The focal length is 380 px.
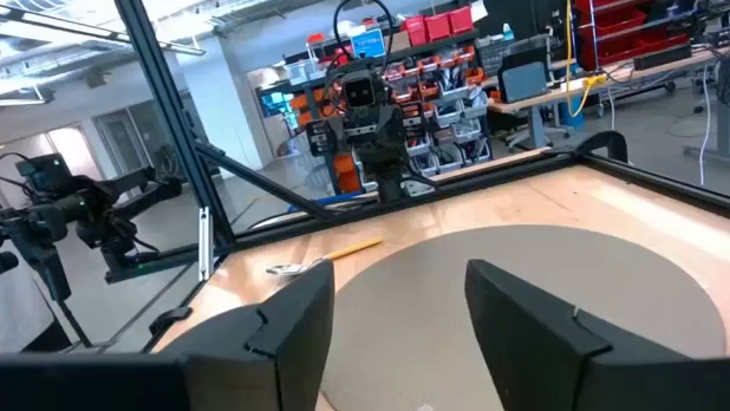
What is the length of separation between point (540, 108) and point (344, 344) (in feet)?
9.352

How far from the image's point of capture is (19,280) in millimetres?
2229

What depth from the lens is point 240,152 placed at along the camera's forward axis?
514.4cm

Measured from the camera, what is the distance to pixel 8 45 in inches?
158.11

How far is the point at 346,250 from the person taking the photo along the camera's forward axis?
2.092 ft

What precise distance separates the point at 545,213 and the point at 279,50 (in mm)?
4982

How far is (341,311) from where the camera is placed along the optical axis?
47.0cm

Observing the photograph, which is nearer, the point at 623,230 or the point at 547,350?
the point at 547,350

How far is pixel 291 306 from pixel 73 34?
5.407m

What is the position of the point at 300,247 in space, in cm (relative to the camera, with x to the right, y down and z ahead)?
(-12.3, 8.0, 72.8)

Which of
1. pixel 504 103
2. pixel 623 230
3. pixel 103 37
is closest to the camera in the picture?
pixel 623 230

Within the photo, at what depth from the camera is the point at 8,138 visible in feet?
14.670

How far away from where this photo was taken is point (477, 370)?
1.054 ft

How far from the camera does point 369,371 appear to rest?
357mm

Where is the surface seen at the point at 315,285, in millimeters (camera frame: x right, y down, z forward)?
(-11, 18, 86)

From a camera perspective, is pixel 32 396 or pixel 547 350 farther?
pixel 547 350

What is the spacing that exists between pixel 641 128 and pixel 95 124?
20.034ft

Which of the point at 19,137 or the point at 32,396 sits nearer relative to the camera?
the point at 32,396

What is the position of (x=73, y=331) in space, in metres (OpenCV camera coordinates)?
(-2.046, 0.883, 2.631)

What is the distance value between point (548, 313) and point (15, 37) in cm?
557.9

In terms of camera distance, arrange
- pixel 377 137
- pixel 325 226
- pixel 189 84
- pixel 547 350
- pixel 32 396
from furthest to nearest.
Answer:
pixel 189 84 → pixel 325 226 → pixel 377 137 → pixel 547 350 → pixel 32 396

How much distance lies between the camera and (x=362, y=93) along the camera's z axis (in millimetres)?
598

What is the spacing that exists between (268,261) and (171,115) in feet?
1.099
